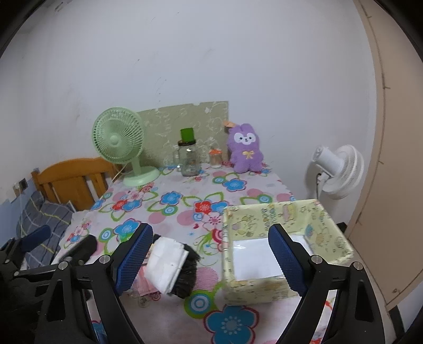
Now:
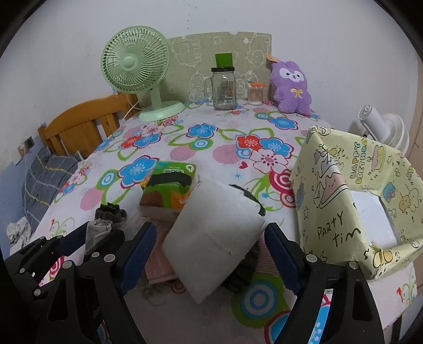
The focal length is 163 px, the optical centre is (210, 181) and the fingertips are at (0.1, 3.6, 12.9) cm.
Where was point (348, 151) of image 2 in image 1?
[257, 216]
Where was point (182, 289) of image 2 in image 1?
[157, 298]
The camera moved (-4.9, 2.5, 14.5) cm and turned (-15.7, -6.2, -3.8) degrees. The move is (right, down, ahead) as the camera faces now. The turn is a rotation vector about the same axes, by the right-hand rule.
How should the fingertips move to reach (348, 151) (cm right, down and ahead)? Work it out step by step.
Same point in image 1: (257, 216)
Lens distortion: too large to triangulate
Depth ≈ 14.9 cm
Right of the camera ≈ 17.5 cm
Down from the camera ≈ -3.8 cm
Offset = (right, down, depth) - fingertips = (17.5, -3.8, 14.9) - (0.1, 3.6, 12.9) = (17.4, -7.4, 2.0) cm
If I closed now, would that point be between the fingertips? no
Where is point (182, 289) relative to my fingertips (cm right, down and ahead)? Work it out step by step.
Same point in image 1: (157, 298)
Lens distortion: too large to triangulate
Depth ≈ 13.3 cm
Right of the camera ≈ -2.8 cm
Down from the camera ≈ 10.5 cm
Offset = (right, down, depth) - fingertips = (-2.8, 10.5, 13.3) - (0.1, 3.6, 12.9) = (-2.9, 6.9, 0.4) cm
If I closed now, would that point be between the fingertips? no
